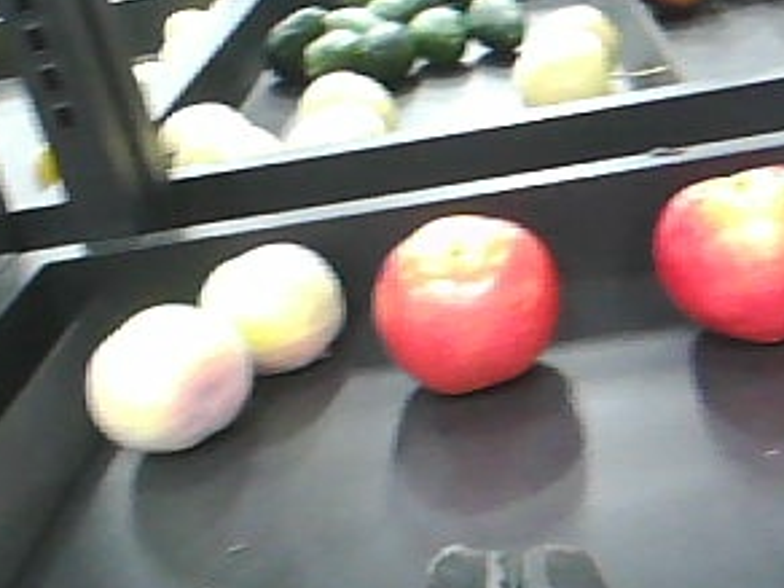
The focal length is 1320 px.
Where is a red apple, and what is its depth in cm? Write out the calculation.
Pixel: (750, 248)
Endpoints: (734, 175), (775, 340)
Size in pixels = sqrt((775 - 734)^2 + (340 - 175)^2) = 170 px
Real size: about 9.0 cm
Distance from the camera = focal length * real size / size in pixels = 1320 * 9.0 / 170 = 69.9 cm
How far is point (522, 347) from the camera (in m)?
0.701
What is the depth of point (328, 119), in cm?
98.1
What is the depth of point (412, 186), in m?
0.917
